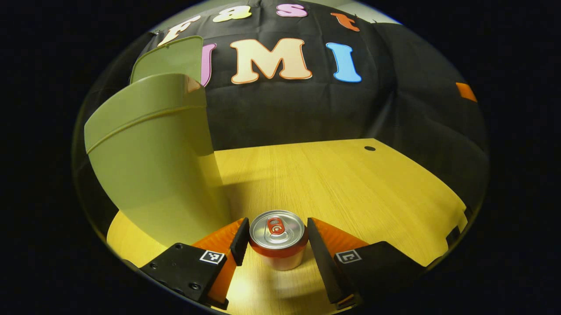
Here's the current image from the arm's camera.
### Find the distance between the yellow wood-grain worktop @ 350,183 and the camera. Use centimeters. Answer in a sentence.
From where the picture was taken, the yellow wood-grain worktop @ 350,183 is about 32.4cm away.

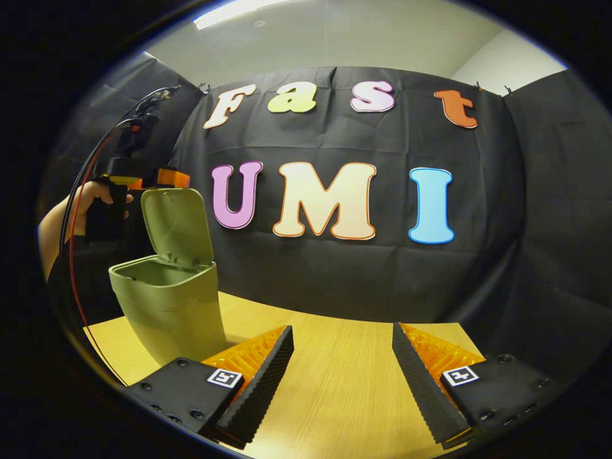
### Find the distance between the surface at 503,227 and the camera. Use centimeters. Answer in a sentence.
From where the picture was taken, the surface at 503,227 is about 51.7cm away.

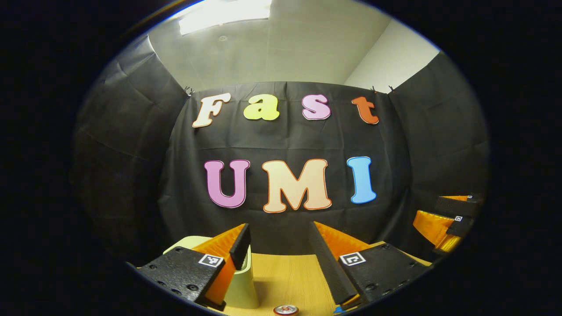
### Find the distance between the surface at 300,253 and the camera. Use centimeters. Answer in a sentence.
From where the picture was taken, the surface at 300,253 is about 60.1cm away.

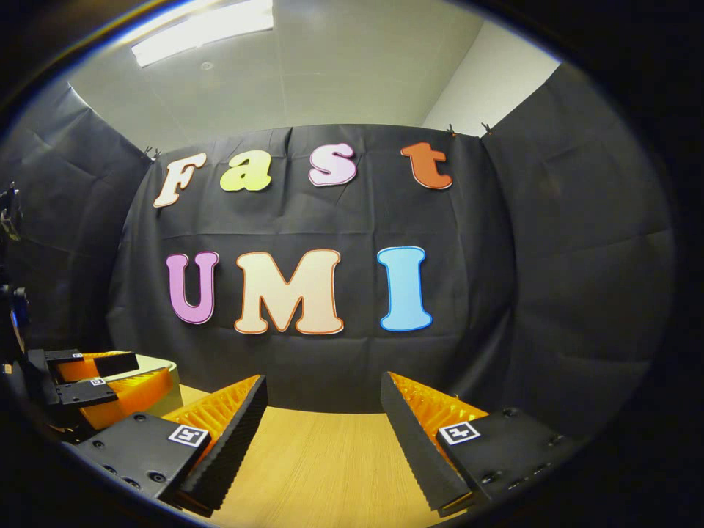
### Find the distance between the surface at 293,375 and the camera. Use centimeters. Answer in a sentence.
From where the picture was taken, the surface at 293,375 is about 69.1cm away.

